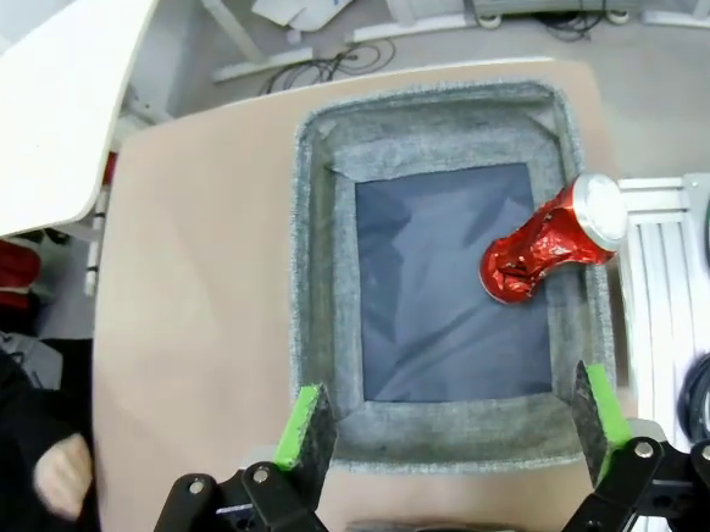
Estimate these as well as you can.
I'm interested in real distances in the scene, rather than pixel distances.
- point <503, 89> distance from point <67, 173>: 63.2 centimetres.
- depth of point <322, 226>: 40.6 centimetres.
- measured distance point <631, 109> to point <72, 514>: 162.4 centimetres.
